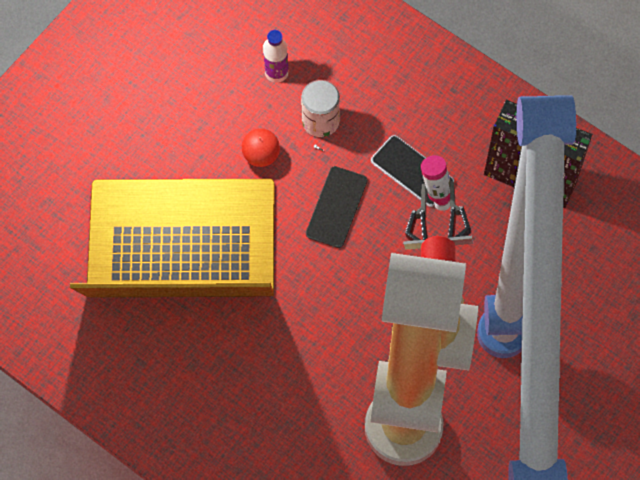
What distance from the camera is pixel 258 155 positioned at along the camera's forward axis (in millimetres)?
3377

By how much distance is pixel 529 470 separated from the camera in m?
2.588

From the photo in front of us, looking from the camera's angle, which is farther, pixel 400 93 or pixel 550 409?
pixel 400 93

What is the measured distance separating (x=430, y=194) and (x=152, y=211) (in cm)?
59.3

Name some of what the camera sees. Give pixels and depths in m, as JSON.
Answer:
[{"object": "phone", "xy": [402, 165], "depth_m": 3.423}, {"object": "bottle", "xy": [437, 181], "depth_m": 3.062}]

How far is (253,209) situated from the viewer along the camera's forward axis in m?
3.385

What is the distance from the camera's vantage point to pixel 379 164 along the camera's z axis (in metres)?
3.424

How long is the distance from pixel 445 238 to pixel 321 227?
1.395 ft

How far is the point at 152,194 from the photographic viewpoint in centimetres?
339.7

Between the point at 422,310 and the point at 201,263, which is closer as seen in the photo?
the point at 422,310

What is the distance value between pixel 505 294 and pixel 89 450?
4.258 ft

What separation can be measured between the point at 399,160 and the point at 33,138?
0.726 metres

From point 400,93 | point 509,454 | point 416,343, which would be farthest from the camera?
point 400,93

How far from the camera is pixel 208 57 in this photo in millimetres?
3524

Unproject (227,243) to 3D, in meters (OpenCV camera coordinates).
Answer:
(-0.178, 0.007, 3.358)

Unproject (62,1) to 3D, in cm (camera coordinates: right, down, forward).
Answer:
(-65.3, -60.5, 442.3)

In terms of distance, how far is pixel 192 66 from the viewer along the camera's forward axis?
3517 mm

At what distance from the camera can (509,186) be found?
341.5cm
